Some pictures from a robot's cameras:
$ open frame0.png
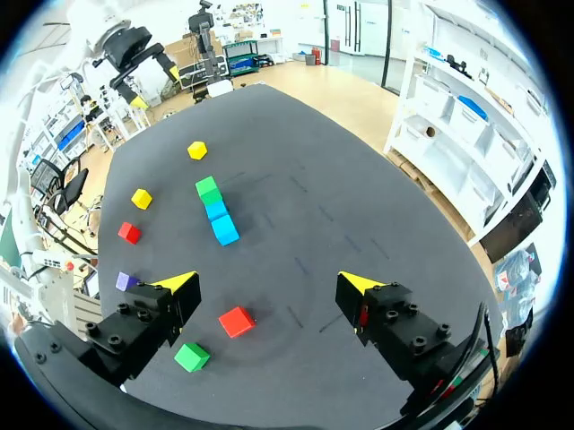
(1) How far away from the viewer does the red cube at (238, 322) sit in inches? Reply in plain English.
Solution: Maybe 7.5 inches.
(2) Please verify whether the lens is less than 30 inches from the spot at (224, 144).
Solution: yes
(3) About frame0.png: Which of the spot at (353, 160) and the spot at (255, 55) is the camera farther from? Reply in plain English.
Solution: Looks like the spot at (255, 55).
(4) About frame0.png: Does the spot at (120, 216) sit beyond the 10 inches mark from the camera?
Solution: yes
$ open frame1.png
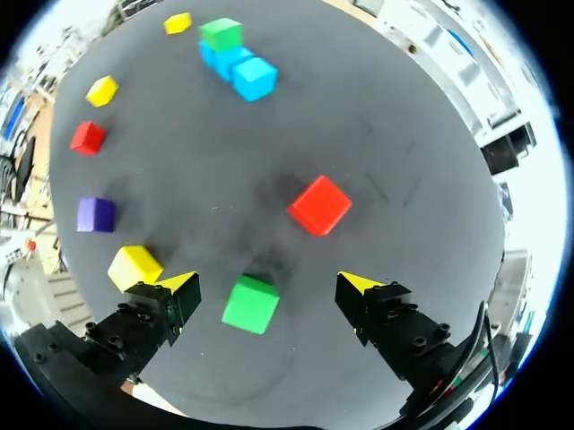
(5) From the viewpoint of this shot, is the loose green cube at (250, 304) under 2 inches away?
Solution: no
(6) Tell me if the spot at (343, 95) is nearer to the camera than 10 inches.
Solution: yes
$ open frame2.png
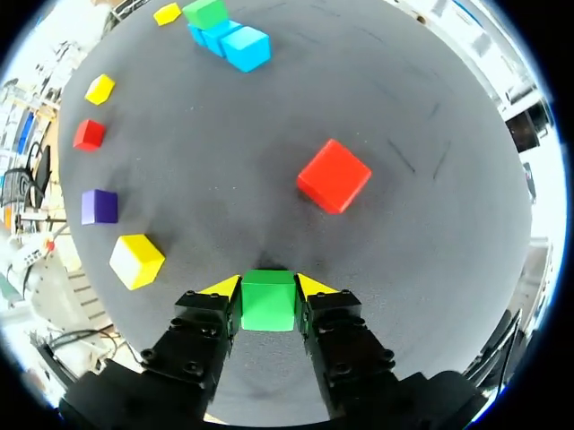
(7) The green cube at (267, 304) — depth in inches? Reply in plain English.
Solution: Approximately 3.6 inches.
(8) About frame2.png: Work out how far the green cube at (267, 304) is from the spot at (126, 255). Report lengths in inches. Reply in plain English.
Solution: Roughly 4.1 inches in a straight line.
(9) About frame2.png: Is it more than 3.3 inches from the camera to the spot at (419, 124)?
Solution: yes
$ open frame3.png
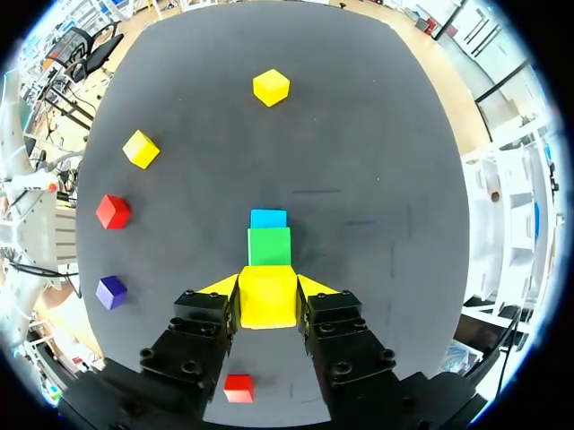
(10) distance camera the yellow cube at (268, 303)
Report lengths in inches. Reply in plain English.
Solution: I'd say 3.7 inches.
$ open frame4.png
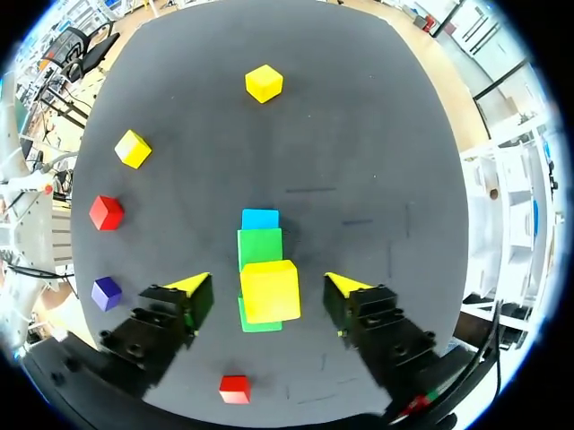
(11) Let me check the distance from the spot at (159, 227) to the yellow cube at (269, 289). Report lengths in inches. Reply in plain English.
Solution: Just about 5.9 inches.
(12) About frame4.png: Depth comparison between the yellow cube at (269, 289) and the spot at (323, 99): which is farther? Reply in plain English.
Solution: The more distant is the spot at (323, 99).
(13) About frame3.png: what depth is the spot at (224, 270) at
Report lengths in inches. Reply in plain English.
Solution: I'd say 7.1 inches.
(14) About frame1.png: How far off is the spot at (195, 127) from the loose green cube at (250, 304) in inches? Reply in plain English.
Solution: About 6.1 inches apart.
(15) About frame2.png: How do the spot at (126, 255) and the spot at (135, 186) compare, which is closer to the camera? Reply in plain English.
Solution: The spot at (126, 255) sits closer.
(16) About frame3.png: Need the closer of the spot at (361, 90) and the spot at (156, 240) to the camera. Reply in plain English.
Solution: I'd say the spot at (156, 240).
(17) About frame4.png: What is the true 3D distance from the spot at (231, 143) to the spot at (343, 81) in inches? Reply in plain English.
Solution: About 6.9 inches apart.
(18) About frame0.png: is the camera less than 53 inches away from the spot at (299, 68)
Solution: no
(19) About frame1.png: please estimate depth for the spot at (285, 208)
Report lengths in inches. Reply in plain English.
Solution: That's 5.9 inches.
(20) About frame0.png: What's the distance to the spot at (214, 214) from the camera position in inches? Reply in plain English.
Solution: Somewhere near 11.1 inches.
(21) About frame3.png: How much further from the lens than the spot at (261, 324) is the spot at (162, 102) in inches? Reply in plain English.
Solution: 4.2 inches.
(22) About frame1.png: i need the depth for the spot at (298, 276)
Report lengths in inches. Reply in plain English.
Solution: Estimated at 5.7 inches.
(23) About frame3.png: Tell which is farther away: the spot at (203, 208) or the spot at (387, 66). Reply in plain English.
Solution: the spot at (387, 66)
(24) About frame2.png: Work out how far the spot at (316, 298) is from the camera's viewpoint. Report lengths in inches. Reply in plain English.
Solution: Looks like 2.9 inches.
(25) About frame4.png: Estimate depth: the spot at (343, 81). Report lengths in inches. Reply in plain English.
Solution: Roughly 8.0 inches from the viewpoint.
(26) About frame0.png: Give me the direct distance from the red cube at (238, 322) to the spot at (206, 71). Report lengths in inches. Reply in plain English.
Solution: Just about 121.6 inches.
